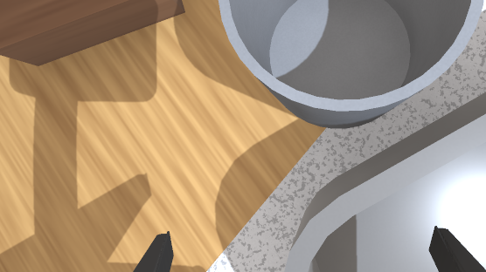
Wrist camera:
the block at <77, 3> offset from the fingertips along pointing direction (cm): 9
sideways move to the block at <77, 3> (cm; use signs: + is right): -9
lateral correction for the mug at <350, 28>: right
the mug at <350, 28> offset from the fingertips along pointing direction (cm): 9
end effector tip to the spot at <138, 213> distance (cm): 10
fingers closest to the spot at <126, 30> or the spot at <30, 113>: spot at <126, 30>
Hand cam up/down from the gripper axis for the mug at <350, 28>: up
